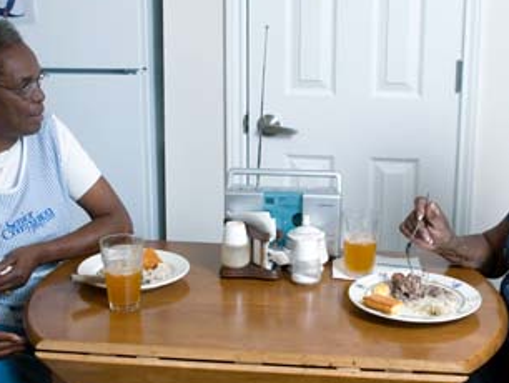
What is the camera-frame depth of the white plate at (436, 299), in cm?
165.4
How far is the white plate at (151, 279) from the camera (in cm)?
177.3
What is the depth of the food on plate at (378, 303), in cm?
157.2
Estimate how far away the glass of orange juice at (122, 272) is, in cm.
159.1
